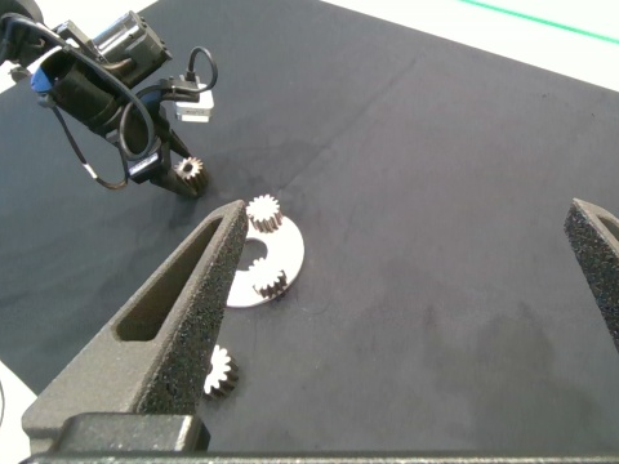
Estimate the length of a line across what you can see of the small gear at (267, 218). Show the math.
Real size ≈ 4.8 cm
Edges: (257, 198), (274, 231)
Size in the image = √((274 − 257)² + (231 − 198)²) = 37 px
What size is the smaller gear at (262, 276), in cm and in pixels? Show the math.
Real size ≈ 4.5 cm
Edges: (249, 268), (283, 289)
Size in the image = √((283 − 249)² + (289 − 268)²) = 40 px
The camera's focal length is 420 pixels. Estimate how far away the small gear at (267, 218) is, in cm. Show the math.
Distance = focal length × real size ÷ size in the image = 420 × 4.8 ÷ 37 = 54.5 cm
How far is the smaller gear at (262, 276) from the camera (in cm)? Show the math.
Distance = focal length × real size ÷ size in the image = 420 × 4.5 ÷ 40 = 47.2 cm
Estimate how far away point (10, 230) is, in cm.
58.0
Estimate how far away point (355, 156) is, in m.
0.62
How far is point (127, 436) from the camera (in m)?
0.06
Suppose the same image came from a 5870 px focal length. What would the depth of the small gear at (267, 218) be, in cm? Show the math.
Distance = focal length × real size ÷ size in the image = 5870 × 4.8 ÷ 37 = 761.5 cm
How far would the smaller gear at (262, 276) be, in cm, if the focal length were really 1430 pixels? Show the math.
Distance = focal length × real size ÷ size in the image = 1430 × 4.5 ÷ 40 = 160.9 cm
